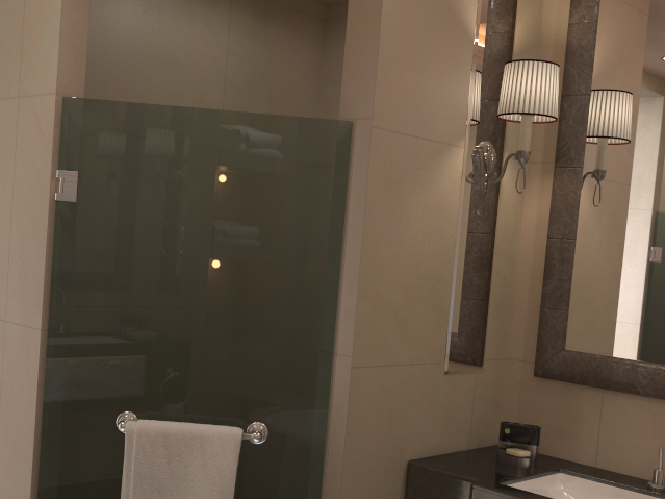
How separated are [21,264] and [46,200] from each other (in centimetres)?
21

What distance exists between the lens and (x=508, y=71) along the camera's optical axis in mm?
2701

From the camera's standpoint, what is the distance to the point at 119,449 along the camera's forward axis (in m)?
5.45

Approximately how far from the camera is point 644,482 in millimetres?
2626

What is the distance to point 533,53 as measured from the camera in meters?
2.99

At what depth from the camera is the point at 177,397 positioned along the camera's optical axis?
5.55 meters

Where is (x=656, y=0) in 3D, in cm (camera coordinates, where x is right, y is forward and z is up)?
(94, 274, 72)

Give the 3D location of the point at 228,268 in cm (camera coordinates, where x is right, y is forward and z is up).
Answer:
(-65, 577, -12)

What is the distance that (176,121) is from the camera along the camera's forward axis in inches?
234

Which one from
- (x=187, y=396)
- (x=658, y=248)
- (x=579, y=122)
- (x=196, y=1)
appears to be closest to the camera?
(x=658, y=248)

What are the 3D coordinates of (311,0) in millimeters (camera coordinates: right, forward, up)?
(-90, 4025, 1063)

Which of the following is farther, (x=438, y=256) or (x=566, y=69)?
(x=566, y=69)

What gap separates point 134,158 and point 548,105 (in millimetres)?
3729

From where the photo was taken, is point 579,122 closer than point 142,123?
Yes

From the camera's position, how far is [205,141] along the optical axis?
595 cm

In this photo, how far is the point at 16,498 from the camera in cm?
253

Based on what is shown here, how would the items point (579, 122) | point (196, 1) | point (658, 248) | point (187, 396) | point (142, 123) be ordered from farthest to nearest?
point (142, 123)
point (187, 396)
point (196, 1)
point (579, 122)
point (658, 248)

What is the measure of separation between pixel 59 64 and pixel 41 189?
13.2 inches

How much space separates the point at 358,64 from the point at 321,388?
2.67 meters

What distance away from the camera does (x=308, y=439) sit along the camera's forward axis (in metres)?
5.48

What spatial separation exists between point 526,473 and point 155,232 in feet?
12.0

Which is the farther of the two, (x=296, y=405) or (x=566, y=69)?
(x=296, y=405)

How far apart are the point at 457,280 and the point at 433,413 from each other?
0.40 m
